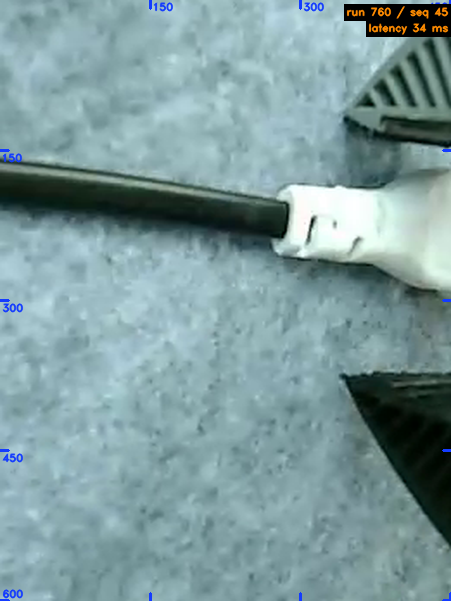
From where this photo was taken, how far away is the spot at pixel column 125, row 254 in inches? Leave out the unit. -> 4.6
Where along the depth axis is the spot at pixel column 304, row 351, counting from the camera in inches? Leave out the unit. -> 5.3
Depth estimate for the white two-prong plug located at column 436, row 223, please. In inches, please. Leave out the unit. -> 5.4
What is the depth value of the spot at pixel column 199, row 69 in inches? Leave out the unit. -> 4.8
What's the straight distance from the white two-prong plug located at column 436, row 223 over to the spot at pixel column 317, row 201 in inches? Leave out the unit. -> 1.0
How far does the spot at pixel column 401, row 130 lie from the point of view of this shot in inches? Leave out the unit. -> 4.6
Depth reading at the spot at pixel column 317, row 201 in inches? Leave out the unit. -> 5.0
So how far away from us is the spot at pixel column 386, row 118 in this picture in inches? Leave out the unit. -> 4.6
